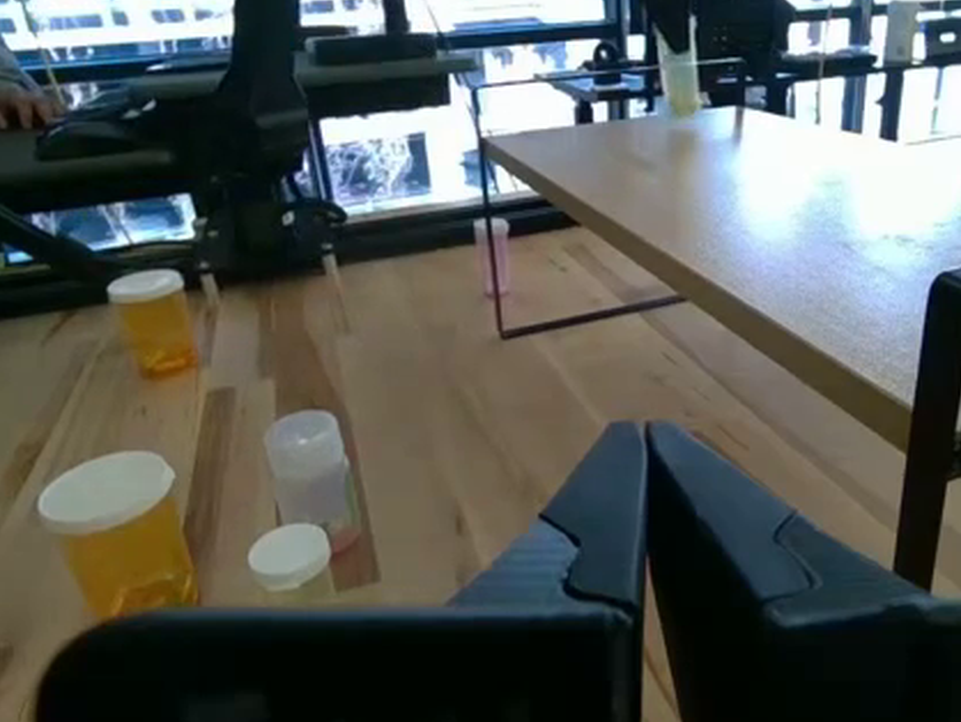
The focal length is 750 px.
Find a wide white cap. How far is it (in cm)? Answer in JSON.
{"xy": [302, 438], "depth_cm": 32.4}
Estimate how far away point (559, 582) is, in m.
0.061
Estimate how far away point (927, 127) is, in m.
4.176
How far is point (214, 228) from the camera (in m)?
0.697
